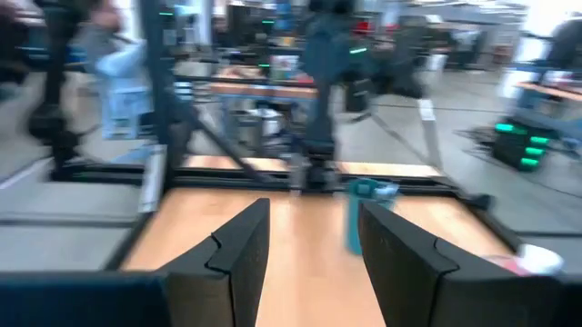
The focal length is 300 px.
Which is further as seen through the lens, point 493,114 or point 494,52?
point 494,52

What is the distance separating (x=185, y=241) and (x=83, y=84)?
524.4cm

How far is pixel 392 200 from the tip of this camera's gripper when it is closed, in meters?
0.423

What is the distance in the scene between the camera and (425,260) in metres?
0.064

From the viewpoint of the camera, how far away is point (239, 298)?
0.066 metres

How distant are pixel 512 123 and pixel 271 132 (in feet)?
8.668

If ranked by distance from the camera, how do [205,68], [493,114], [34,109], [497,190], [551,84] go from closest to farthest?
[34,109]
[205,68]
[497,190]
[551,84]
[493,114]

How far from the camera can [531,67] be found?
341.5 centimetres

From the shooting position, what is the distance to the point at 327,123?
0.678m

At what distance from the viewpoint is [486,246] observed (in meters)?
0.588

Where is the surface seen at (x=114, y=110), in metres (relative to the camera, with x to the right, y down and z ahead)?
(-1.121, -0.326, 1.878)

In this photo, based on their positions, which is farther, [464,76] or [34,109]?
[464,76]

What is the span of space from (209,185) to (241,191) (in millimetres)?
79

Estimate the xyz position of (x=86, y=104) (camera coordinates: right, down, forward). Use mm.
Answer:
(-2806, -783, 4060)

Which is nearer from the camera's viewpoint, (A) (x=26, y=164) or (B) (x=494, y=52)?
(A) (x=26, y=164)

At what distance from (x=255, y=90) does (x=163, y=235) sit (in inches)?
56.55

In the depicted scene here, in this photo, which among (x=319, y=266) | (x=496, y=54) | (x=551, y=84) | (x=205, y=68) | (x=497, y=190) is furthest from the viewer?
(x=496, y=54)

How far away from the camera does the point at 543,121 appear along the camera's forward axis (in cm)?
304.6

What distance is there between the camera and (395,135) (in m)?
3.909

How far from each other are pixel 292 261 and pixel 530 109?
13.384 ft

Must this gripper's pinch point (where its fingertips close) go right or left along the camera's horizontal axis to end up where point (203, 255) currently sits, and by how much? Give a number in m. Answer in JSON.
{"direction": "left", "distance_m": 0.030}

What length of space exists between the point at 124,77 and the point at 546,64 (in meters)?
4.278

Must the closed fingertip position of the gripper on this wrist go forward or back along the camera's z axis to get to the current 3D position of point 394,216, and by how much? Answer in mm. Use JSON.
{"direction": "back", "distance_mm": 20}

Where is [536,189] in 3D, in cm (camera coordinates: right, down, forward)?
(233.5, 26.5, 276.2)

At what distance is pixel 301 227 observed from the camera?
0.605 metres

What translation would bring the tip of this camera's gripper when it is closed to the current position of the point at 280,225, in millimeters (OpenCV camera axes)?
(-29, 113, 495)

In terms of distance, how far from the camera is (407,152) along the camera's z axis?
339.1 cm
